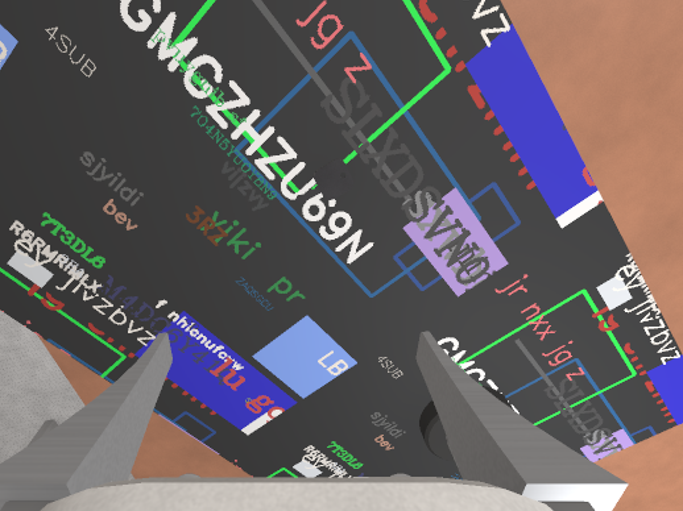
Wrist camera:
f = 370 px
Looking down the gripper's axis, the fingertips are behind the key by 166 millimetres.
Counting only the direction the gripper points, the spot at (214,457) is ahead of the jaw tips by 174 millimetres.
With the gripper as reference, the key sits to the right.
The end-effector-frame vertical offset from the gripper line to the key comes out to 20 millimetres up.
